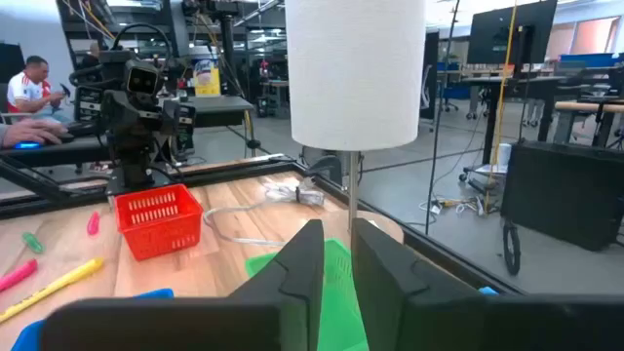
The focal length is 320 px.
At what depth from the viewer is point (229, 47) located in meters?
1.363

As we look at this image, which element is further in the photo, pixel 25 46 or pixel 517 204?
pixel 25 46

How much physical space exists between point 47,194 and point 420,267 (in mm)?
769

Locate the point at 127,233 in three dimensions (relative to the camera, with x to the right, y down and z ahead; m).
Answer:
(-0.243, 0.075, 0.420)

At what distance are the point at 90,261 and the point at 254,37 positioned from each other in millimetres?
5257

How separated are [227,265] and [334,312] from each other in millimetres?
171

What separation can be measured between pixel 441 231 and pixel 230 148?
6.911 ft

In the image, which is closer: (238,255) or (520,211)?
(238,255)

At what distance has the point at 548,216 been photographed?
2.053 metres

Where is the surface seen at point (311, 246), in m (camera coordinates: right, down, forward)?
(0.001, 0.018, 0.081)

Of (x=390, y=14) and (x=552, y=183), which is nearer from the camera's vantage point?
(x=390, y=14)

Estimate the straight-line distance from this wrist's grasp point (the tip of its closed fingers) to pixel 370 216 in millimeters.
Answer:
398

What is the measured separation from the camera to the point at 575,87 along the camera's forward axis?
2289 mm

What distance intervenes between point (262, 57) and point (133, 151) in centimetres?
493.6

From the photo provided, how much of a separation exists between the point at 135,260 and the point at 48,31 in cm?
520.5

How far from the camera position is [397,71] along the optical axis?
32.1cm

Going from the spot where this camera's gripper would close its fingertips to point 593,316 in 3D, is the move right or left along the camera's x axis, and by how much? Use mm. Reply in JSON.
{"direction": "right", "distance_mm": 22}

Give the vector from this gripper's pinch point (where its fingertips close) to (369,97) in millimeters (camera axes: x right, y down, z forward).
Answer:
(52, -100, 215)

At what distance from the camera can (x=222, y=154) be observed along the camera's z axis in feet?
9.898

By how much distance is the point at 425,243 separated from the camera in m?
0.445

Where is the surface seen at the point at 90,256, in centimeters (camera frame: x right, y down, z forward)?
(-32.3, 11.7, 46.3)

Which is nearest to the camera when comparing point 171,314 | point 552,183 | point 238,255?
point 171,314

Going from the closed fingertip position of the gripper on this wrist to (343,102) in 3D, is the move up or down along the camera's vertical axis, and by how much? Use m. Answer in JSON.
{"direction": "up", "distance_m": 0.096}

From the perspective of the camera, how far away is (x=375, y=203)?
108.02 inches

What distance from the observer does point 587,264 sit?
1.806 metres

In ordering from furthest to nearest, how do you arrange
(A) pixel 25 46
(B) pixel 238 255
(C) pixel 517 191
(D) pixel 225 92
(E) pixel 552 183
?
(A) pixel 25 46 → (C) pixel 517 191 → (E) pixel 552 183 → (D) pixel 225 92 → (B) pixel 238 255

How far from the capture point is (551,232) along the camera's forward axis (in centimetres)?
205.8
